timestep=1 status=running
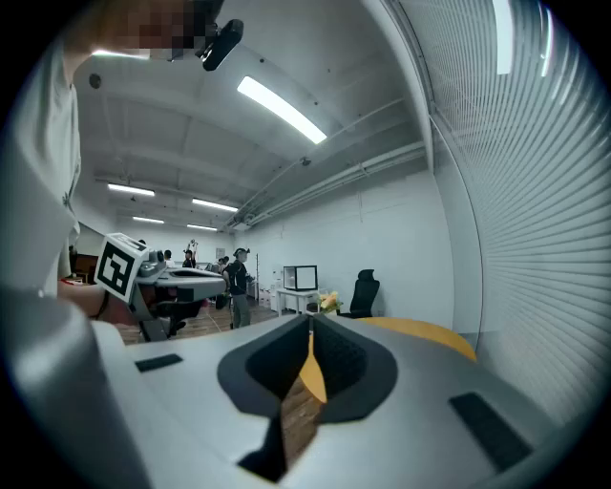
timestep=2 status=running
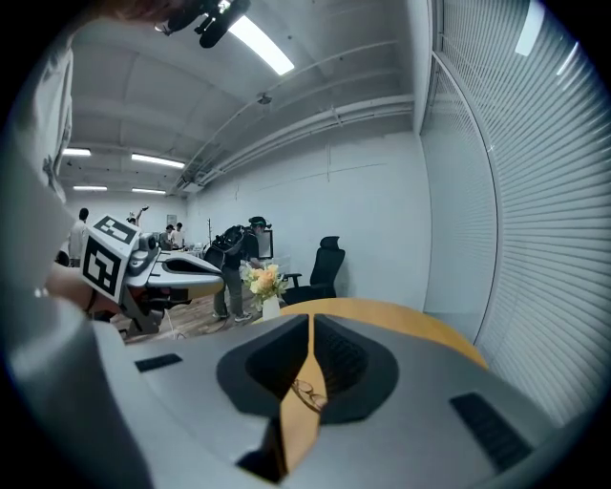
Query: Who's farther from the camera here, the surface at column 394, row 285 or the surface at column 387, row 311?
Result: The surface at column 394, row 285
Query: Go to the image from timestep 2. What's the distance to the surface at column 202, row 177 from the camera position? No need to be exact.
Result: About 315 cm
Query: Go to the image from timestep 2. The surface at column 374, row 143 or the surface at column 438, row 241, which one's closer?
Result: The surface at column 438, row 241
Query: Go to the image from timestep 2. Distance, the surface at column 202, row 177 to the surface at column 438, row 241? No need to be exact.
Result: About 501 cm
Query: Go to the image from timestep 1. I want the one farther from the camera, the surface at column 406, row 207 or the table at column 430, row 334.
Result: The surface at column 406, row 207
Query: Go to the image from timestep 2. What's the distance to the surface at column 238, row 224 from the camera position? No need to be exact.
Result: About 310 cm
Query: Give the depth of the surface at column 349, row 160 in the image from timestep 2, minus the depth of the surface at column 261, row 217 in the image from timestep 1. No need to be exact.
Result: -208 cm
